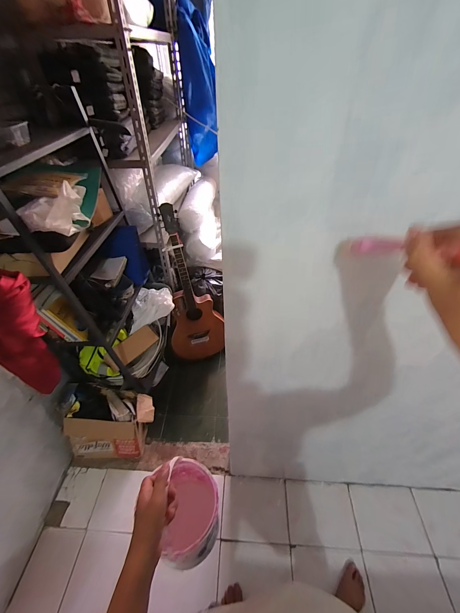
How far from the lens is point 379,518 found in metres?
1.198

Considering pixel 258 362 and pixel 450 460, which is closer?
pixel 258 362

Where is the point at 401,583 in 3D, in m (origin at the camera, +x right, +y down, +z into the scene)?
(0.690, 1.116, 1.059)

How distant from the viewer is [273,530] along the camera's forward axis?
116.8 centimetres

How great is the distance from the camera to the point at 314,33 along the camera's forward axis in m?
0.253

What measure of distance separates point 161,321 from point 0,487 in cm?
93.1

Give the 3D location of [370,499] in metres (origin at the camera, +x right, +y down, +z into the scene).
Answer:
(0.668, 0.912, 1.245)

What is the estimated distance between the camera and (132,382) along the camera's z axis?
137.9cm

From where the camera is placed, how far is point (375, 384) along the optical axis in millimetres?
678

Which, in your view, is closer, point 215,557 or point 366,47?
point 366,47

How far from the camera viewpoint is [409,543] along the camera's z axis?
45.01 inches

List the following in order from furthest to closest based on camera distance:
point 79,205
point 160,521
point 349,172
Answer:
point 79,205, point 160,521, point 349,172

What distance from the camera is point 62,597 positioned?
1.061m

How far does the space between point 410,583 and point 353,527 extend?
0.247m

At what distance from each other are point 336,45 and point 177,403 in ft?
5.623

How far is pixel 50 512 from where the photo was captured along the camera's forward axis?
1.249 metres

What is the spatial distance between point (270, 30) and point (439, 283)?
282 millimetres

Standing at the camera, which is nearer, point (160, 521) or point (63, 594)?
point (160, 521)

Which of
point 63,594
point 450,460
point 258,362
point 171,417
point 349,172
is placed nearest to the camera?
point 349,172

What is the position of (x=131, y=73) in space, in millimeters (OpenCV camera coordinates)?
(-397, -939, 1057)

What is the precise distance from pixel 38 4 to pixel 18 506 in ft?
6.455

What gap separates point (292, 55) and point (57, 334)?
1.276m

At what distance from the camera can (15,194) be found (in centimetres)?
92.8
